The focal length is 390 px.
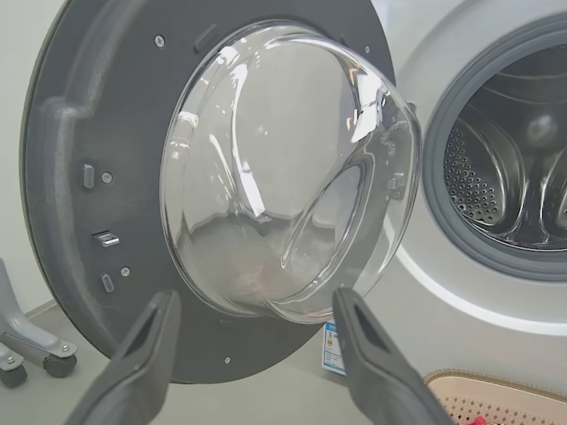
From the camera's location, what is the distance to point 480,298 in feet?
1.931

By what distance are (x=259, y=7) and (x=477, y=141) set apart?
2.090 feet

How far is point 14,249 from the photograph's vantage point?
0.737 meters

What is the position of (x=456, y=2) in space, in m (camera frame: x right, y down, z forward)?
(0.204, -0.249, 0.487)

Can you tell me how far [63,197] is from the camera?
0.232 metres

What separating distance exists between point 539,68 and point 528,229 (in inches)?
12.49

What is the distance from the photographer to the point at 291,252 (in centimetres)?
35.2

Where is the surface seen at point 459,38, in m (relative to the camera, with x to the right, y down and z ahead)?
(0.215, -0.214, 0.508)

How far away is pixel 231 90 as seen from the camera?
29.2cm

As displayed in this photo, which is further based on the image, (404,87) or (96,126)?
(404,87)

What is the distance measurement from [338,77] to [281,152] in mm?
90

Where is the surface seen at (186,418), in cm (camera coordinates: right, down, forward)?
(-16.8, 36.0, 64.3)

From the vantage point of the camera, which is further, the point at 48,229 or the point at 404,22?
the point at 404,22

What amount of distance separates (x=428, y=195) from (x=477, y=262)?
0.118m

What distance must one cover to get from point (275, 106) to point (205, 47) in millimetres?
70

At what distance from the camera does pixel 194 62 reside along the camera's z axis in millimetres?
281

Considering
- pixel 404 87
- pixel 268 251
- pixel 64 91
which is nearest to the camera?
pixel 64 91

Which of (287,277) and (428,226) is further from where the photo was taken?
(428,226)

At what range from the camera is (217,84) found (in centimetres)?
28.8

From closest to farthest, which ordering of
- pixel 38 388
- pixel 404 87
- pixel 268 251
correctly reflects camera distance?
pixel 268 251, pixel 404 87, pixel 38 388

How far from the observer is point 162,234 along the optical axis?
0.953 ft

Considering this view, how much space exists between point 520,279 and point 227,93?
0.494m

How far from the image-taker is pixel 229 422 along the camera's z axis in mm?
638
